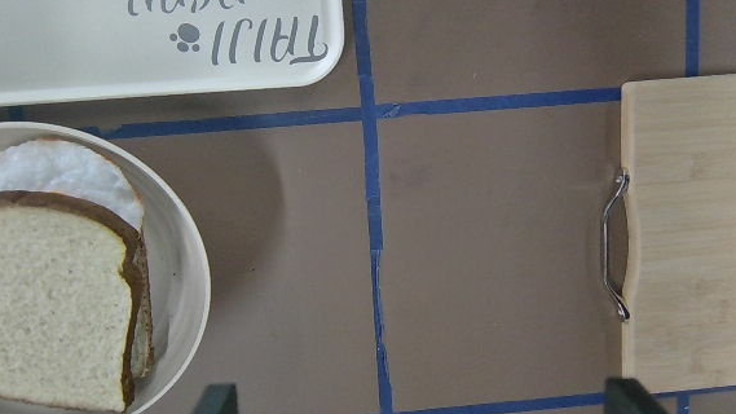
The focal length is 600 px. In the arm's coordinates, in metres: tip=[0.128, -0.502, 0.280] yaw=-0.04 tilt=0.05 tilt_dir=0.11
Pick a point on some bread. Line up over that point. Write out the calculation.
Bread: pixel (49, 264)
Where the gripper would land: (370, 216)
Offset right in the image ≈ -0.193 m
Offset up in the image ≈ -0.009 m
Image right, in the arm's axes = (cos(yaw), sin(yaw)) = (cos(-0.04), sin(-0.04)) = (0.999, -0.040)
Image up, in the arm's axes = (-sin(yaw), cos(yaw)) = (0.040, 0.999)
Move = offset right × image right + offset up × image up = -0.193 × (0.999, -0.040) + (-0.009) × (0.040, 0.999) = (-0.193, -0.001) m
Target = tip + move = (0.128, -0.502) + (-0.193, -0.001) = (-0.065, -0.503) m
Distance to move = √((-0.193)² + (-0.001)²) = 0.193 m
Lined up before moving (within 0.02 m)? 0.193 ≥ 0.02, so no
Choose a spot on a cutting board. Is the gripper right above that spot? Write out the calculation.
Cutting board: pixel (701, 150)
Where the gripper would land: (370, 216)
Offset right in the image ≈ 0.238 m
Offset up in the image ≈ 0.044 m
Image right, in the arm's axes = (cos(yaw), sin(yaw)) = (cos(-0.04), sin(-0.04)) = (0.999, -0.040)
Image up, in the arm's axes = (-sin(yaw), cos(yaw)) = (0.040, 0.999)
Move = offset right × image right + offset up × image up = 0.238 × (0.999, -0.040) + 0.044 × (0.040, 0.999) = (0.240, 0.034) m
Target = tip + move = (0.128, -0.502) + (0.240, 0.034) = (0.368, -0.468) m
Distance to move = √(0.240² + 0.034²) = 0.242 m
Lined up (within 0.02 m)? 0.242 ≥ 0.02, so no
